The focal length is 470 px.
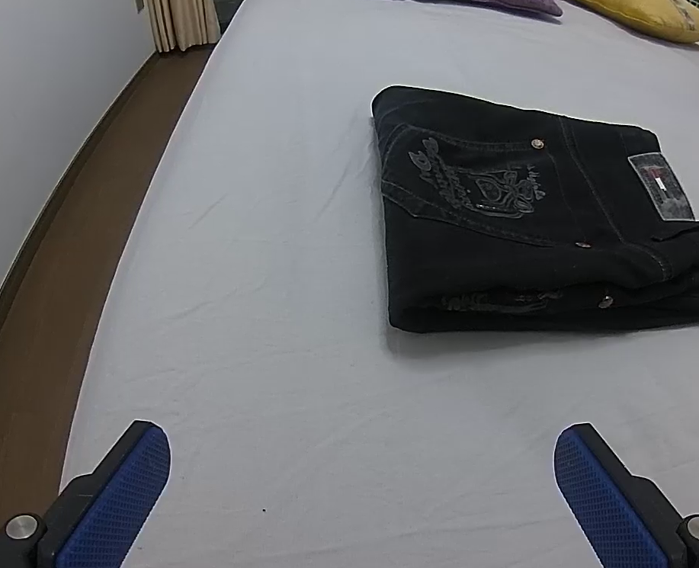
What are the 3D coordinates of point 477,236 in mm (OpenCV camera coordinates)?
(81, -30, 293)

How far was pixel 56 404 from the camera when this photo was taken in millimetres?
1061

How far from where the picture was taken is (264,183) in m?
0.39

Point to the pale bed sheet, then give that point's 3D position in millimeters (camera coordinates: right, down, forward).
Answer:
[299, 396], at (-27, 61, 255)

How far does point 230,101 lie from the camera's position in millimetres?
501

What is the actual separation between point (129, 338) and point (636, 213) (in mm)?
376

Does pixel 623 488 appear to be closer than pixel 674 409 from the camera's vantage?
Yes

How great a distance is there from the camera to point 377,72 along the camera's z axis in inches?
21.86

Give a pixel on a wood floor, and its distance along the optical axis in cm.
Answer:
(17, 297), 130.8 cm

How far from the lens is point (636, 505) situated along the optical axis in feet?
0.25

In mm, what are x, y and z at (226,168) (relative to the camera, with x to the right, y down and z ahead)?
(-109, -103, 406)

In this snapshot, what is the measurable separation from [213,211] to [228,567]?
0.26 m

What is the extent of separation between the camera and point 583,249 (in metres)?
0.28

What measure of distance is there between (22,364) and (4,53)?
3.286 feet

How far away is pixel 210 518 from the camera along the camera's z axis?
207 millimetres

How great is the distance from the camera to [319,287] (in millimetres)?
309

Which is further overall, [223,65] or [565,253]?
[223,65]

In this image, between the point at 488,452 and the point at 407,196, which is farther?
the point at 407,196

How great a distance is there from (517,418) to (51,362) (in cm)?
131.1
